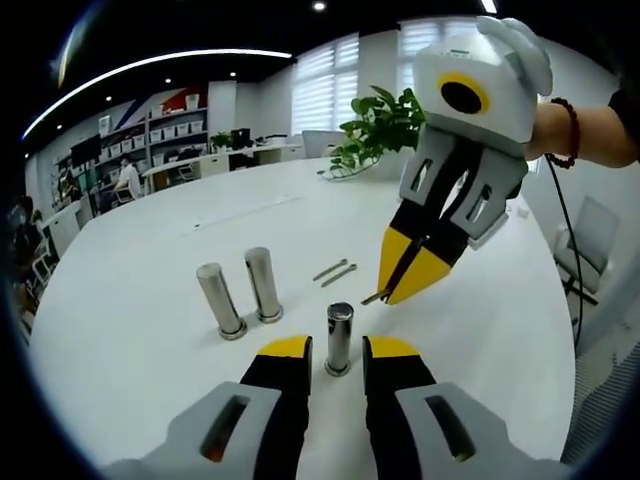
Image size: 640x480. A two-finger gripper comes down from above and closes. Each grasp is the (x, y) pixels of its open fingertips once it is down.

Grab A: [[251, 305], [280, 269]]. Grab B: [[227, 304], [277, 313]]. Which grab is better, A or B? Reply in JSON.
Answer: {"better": "A", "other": "misses"}

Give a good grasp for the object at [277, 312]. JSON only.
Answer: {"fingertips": [[238, 276], [289, 296]]}

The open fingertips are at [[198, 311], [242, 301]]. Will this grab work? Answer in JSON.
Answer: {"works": true}

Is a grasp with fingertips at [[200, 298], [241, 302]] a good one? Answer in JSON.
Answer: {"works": true}

